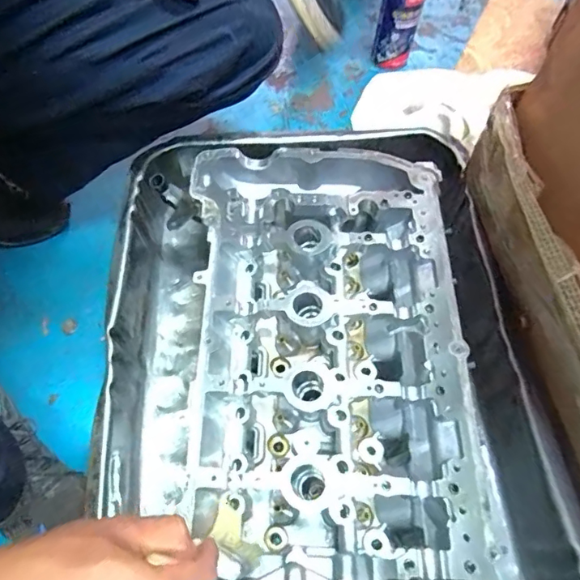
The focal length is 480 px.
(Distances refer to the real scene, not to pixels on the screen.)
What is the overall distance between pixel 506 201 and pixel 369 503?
31.8cm

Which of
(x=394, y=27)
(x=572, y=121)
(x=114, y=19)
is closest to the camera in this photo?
(x=572, y=121)

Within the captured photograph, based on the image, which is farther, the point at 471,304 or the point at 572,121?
the point at 471,304

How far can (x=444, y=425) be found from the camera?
1.449ft

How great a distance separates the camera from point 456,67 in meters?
0.906

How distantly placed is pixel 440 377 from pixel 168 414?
30.5 cm

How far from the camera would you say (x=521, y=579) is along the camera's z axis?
1.563 feet

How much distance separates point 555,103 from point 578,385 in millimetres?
247

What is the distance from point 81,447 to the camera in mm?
547

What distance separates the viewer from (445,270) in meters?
0.516

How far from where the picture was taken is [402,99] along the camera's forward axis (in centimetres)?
86.4

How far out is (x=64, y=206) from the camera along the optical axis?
689 mm

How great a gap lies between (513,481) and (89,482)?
42.6 cm

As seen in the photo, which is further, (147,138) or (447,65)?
(447,65)

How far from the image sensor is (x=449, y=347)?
474 millimetres

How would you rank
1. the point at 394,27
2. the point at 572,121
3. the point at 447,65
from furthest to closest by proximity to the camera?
the point at 447,65 → the point at 394,27 → the point at 572,121

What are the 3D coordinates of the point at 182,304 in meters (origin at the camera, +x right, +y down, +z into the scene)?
(-0.144, 0.019, 0.629)

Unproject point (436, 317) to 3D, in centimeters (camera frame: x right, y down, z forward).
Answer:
(14.2, 2.8, 48.8)

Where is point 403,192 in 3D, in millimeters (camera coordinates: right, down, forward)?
(126, -111, 563)

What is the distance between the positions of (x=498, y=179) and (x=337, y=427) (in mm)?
291

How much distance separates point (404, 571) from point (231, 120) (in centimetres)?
69.3

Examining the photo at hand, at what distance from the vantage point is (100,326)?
0.621 metres

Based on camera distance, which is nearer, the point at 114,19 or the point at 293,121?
the point at 114,19
